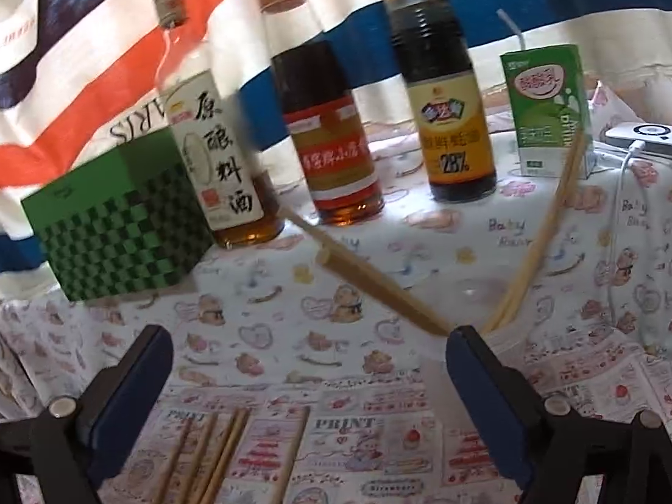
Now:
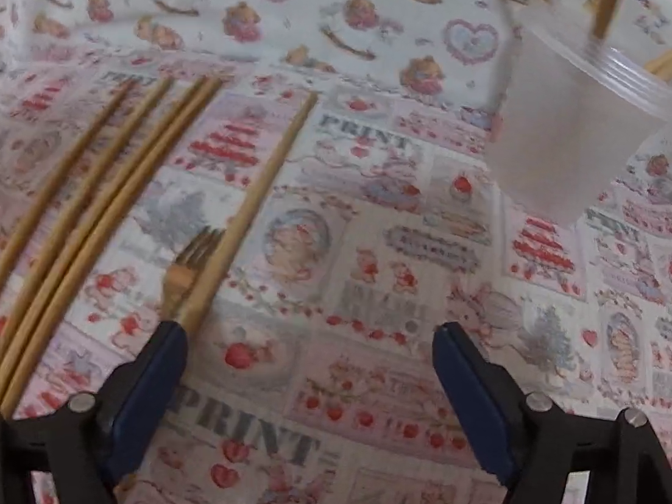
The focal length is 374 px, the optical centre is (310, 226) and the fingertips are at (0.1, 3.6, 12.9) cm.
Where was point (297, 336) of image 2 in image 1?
out of view
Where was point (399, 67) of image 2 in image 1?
[360, 364]
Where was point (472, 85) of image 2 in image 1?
[413, 352]
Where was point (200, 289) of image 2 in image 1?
out of view
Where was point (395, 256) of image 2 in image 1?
[368, 499]
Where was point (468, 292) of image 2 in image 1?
out of view
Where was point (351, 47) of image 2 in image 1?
[323, 362]
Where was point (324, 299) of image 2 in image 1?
out of view
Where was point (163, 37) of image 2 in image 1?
[200, 379]
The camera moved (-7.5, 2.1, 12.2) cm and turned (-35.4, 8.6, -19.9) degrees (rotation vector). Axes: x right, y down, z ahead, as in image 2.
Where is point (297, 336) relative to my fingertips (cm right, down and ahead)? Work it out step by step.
Same point in image 1: out of view, so can't triangulate
Depth by eye ~ 13.2 cm
Right of the camera = (x - centre x) * depth / focal length = (297 - 310) * 13.2 / 374 = -0.5 cm
Down from the camera = (y - centre y) * depth / focal length = (336 - 226) * 13.2 / 374 = 3.9 cm
From the fingertips = (right, down, depth) - fingertips = (-0.5, 3.9, 13.2) - (0.1, 3.6, 12.9) = (-0.6, 0.3, 0.3) cm
Would closing now pinch that exact spot? yes
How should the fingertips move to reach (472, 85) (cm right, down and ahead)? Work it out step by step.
Same point in image 1: (413, 352)
Lens distortion: too large to triangulate
Depth by eye ~ 22.2 cm
Right of the camera ~ 10.9 cm
Down from the camera ~ -9.5 cm
From the fingertips = (right, down, depth) - fingertips = (10.9, -9.5, 22.2) - (0.1, 3.6, 12.9) = (10.8, -13.1, 9.3) cm
Would closing now pinch that exact spot? no
